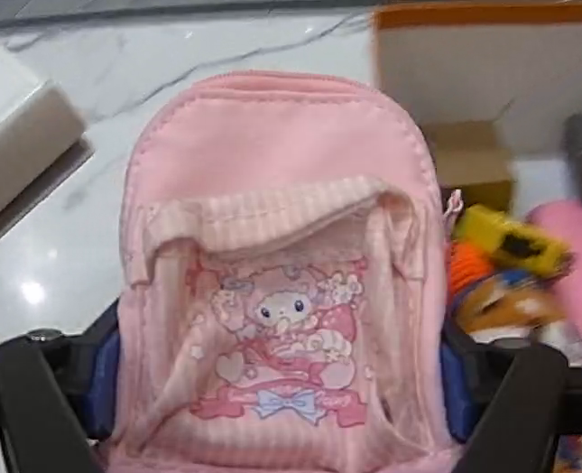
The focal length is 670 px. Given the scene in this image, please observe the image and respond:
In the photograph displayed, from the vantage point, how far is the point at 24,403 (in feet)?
0.261

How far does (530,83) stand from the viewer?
416mm

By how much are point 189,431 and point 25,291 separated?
1.130 feet

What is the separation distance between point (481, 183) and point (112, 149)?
293 millimetres

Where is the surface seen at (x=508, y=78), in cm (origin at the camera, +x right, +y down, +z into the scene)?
(14.1, -9.9, 41.5)

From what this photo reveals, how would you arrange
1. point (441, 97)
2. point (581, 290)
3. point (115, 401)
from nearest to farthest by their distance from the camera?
point (115, 401) < point (581, 290) < point (441, 97)

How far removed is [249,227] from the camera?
0.408 feet

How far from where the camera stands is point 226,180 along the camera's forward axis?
13.5cm

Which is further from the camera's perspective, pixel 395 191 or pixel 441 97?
pixel 441 97

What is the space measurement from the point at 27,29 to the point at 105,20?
0.247m

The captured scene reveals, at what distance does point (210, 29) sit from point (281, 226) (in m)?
0.585

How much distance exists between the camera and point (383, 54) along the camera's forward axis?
408mm

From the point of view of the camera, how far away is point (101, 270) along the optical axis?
0.427 metres

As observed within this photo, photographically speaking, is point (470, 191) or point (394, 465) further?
point (470, 191)

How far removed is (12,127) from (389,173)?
95 millimetres

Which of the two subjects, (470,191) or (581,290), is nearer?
(581,290)

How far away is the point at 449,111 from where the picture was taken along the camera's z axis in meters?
0.434

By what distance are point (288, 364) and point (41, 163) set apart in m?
0.090

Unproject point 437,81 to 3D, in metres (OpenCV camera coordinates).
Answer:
(0.094, -0.098, 0.420)

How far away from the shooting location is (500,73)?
1.354 feet

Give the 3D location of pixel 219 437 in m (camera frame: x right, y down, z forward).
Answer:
(-0.012, 0.034, 0.112)

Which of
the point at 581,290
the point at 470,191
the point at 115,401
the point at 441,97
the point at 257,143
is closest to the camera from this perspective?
the point at 115,401

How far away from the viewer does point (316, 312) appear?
122 mm
